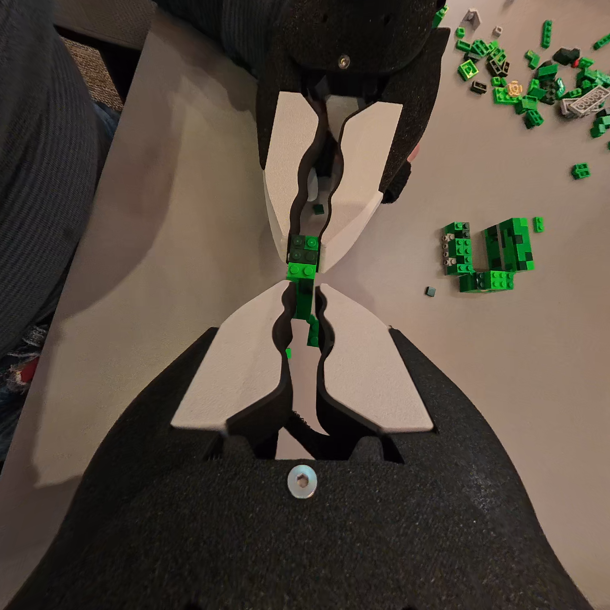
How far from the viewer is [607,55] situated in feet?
1.02

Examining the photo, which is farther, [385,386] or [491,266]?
[491,266]

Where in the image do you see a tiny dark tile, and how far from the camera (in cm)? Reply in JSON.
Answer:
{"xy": [430, 290], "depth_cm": 24.1}

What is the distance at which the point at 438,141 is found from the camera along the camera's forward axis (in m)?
0.26

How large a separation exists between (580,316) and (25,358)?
0.51 metres

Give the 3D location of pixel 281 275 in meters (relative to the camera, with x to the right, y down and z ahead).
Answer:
(-0.020, -0.026, 0.222)

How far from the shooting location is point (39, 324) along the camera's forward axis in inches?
7.84

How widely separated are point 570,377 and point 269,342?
345 mm

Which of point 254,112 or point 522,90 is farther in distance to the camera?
point 522,90

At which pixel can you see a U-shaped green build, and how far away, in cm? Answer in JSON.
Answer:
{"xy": [499, 280], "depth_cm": 22.9}

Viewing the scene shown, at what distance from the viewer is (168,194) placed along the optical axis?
21.0cm

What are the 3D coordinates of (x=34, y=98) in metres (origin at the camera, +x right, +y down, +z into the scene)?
(-0.152, -0.116, 0.144)

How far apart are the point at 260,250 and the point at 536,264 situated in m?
0.29

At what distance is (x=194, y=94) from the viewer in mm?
220

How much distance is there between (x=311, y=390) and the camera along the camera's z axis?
21.8 centimetres

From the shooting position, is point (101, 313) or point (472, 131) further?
point (472, 131)

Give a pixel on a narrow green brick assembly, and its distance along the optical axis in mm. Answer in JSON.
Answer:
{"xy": [303, 269], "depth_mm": 147}

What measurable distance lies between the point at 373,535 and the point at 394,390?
0.116 ft

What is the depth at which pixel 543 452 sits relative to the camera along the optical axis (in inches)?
9.96

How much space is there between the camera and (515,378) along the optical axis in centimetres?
25.4
